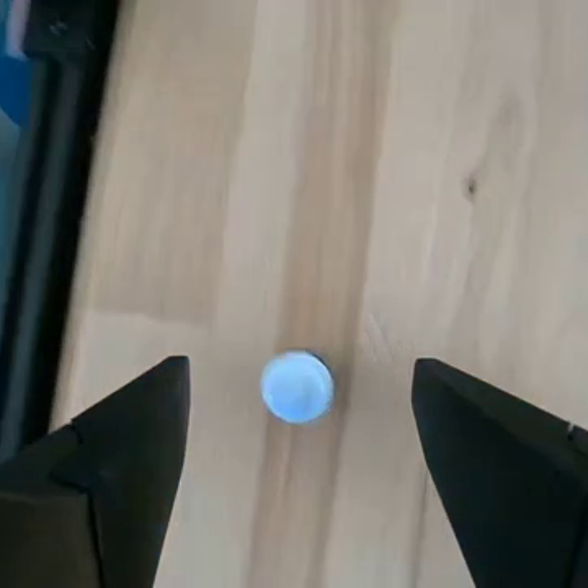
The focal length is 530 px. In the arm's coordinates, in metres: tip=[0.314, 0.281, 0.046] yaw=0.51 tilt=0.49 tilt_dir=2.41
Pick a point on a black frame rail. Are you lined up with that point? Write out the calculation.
Black frame rail: pixel (48, 213)
Spot straight below the gripper: (315, 377)
Offset right in the picture ~ -0.091 m
Offset up in the picture ~ 0.052 m
Picture right, in the arm's axes = (cos(yaw), sin(yaw)) = (cos(0.51), sin(0.51)) = (0.873, 0.488)
Picture up, in the arm's axes = (-sin(yaw), cos(yaw)) = (-0.488, 0.873)
Move = offset right * picture right + offset up * picture up = -0.091 * (0.873, 0.488) + 0.052 * (-0.488, 0.873) = (-0.105, 0.001) m
New position = tip + move = (0.314, 0.281) + (-0.105, 0.001) = (0.209, 0.282) m
Distance to move = sqrt((-0.105)**2 + 0.001**2) = 0.105 m
Lined up (within 0.02 m)? 0.105 >= 0.02, so no
